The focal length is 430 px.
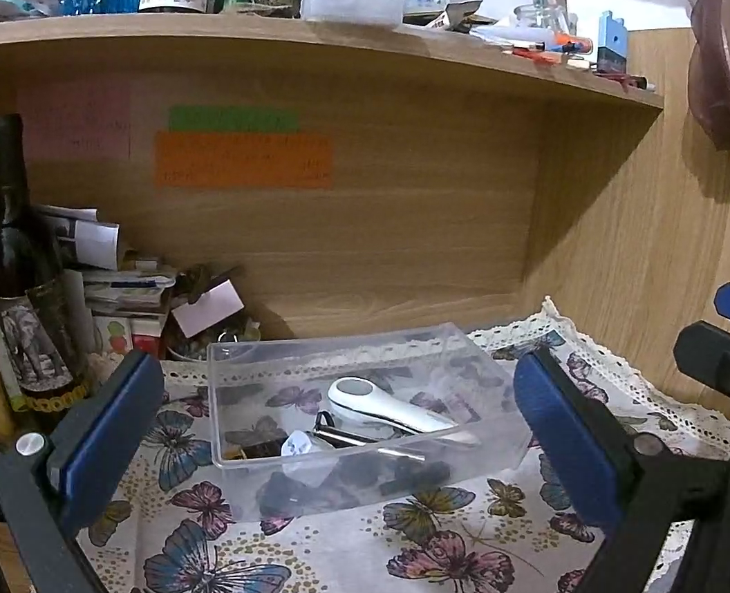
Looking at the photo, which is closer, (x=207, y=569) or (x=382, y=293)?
(x=207, y=569)

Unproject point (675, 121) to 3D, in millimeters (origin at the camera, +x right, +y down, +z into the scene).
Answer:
(342, -171, 341)

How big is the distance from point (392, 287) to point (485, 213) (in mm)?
166

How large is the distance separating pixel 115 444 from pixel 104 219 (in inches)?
16.40

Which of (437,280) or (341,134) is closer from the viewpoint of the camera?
(341,134)

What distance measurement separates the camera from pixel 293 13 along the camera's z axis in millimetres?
218

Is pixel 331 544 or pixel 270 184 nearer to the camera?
pixel 331 544

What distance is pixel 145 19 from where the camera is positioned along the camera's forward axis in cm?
18.2

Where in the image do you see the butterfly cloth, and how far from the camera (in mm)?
(326, 582), 236 mm

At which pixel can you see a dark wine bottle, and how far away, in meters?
(19,271), 0.233 meters

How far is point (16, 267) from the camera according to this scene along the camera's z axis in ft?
0.760

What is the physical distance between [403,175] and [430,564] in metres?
0.422

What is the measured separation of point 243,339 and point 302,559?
0.814ft

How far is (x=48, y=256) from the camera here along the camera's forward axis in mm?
256

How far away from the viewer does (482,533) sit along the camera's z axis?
0.280 meters

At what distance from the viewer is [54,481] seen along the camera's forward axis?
0.059 meters

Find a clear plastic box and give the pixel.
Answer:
[478,374]

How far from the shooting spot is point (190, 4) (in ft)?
0.698

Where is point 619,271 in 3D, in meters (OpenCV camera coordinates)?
(0.310, -0.019, 0.452)

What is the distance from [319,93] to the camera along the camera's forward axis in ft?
1.411
